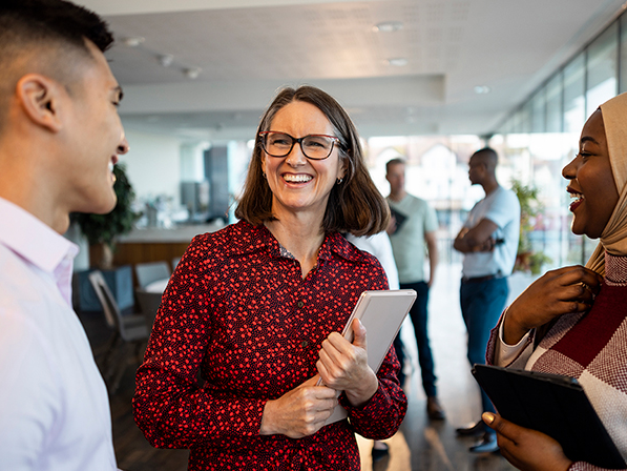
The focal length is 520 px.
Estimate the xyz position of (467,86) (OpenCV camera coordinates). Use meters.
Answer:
(2.06, -1.98, 6.90)

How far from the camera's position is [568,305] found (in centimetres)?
110

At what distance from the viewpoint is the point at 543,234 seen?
6.54m

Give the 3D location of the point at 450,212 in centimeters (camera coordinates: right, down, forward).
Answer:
(325, -54, 1232)

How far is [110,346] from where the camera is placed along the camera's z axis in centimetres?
458

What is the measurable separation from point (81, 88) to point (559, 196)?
6.12 m

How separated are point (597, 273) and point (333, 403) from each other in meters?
0.65

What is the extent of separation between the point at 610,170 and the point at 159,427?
1112 mm

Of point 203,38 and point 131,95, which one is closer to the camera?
point 203,38

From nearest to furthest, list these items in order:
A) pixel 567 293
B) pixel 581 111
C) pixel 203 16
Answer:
pixel 567 293
pixel 203 16
pixel 581 111

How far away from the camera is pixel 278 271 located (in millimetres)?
1335

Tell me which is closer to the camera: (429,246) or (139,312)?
(429,246)

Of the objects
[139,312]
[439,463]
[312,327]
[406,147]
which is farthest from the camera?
[406,147]

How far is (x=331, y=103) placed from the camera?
1453 mm

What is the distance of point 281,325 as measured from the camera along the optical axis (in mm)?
1275

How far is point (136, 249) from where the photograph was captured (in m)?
8.88

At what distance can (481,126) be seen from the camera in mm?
10857

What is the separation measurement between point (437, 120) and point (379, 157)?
3059mm

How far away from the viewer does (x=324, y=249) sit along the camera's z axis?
4.61ft

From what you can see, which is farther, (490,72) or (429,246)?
(490,72)

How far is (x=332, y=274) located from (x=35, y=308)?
2.84 feet

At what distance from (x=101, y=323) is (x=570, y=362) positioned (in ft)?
22.8

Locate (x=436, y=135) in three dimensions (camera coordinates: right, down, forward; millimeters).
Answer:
(2821, -2302, 11876)
